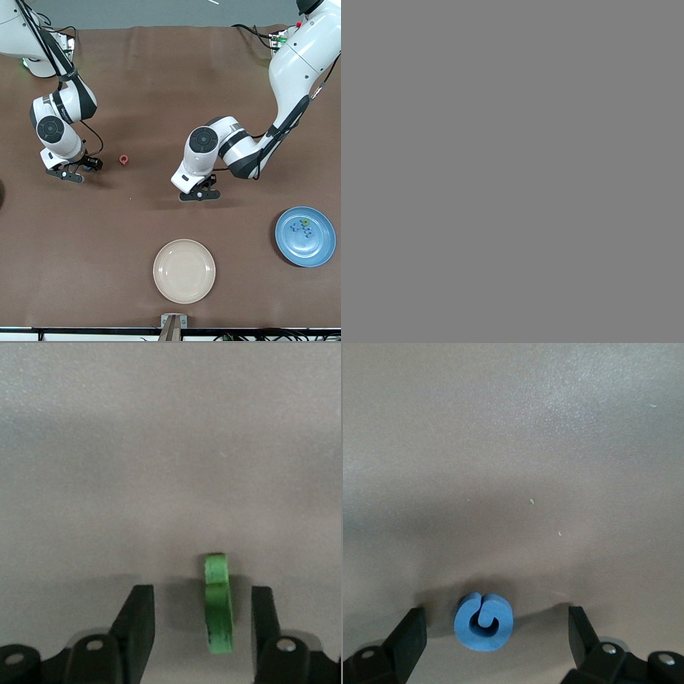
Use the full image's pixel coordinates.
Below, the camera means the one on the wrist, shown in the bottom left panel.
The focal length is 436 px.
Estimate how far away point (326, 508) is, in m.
0.166
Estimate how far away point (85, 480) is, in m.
0.163
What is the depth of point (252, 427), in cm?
16.2
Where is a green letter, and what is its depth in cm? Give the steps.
Position in the image: (218, 603)
Edges: (215, 552), (220, 652)
Apparent size = sqrt((220 - 215)^2 + (652 - 552)^2) = 100 px
Physical size: about 3.7 cm
Depth = focal length * physical size / apparent size = 436 * 3.7 / 100 = 16.1 cm
